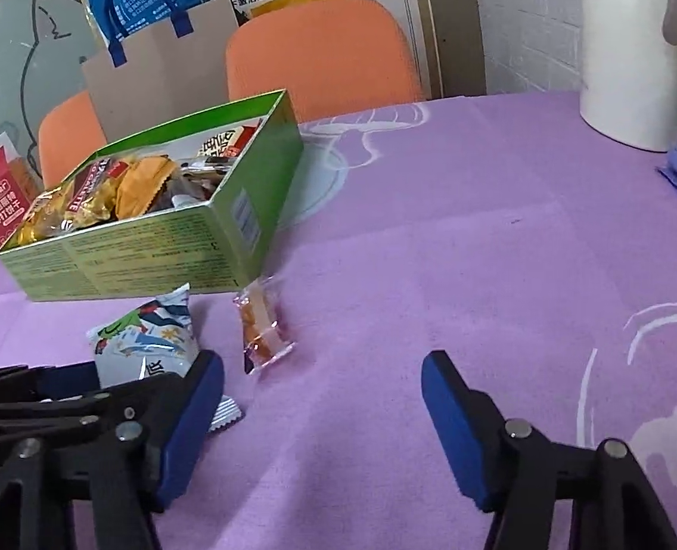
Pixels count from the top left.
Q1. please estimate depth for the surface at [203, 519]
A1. 12.9 centimetres.

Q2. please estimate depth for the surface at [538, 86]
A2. 58.5 centimetres.

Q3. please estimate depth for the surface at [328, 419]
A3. 15.8 centimetres.

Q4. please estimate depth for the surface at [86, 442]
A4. 8.3 centimetres.

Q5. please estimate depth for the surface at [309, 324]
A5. 19.9 centimetres.

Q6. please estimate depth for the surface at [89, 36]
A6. 78.1 centimetres.

